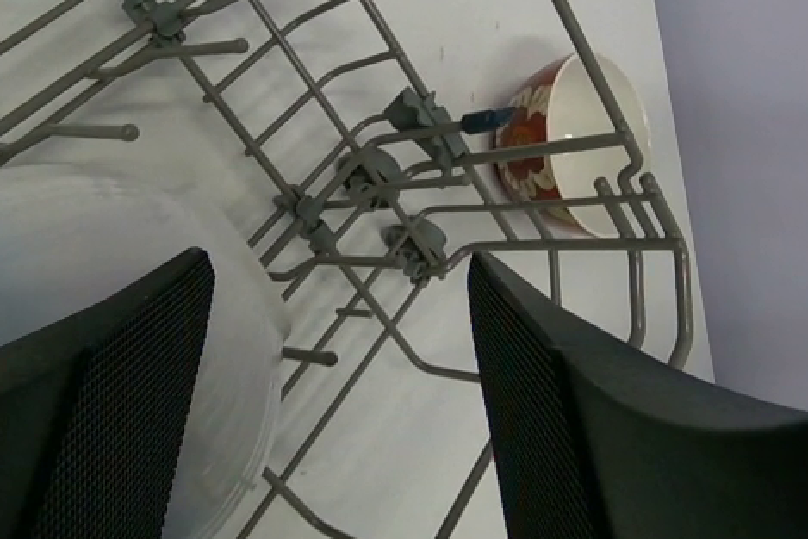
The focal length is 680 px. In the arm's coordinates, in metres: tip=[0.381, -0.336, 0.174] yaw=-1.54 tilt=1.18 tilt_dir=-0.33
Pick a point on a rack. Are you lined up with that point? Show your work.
Rack: pixel (378, 195)
Going straight down, the gripper lands at: (266, 266)
Gap right in the image ≈ 0.124 m
Gap up in the image ≈ 0.042 m
Image right, in the arm's axes = (cos(yaw), sin(yaw)) = (cos(-1.54), sin(-1.54)) = (0.031, -1.000)
Image up, in the arm's axes = (-sin(yaw), cos(yaw)) = (1.000, 0.031)
Move = gap right × image right + gap up × image up = 0.124 × (0.031, -1.000) + 0.042 × (1.000, 0.031) = (0.046, -0.123) m
Target = tip + move = (0.381, -0.336) + (0.046, -0.123) = (0.427, -0.459) m
Length of the move = √(0.046² + (-0.123)²) = 0.131 m
Lined up (within 0.02 m)? 0.131 ≥ 0.02, so no
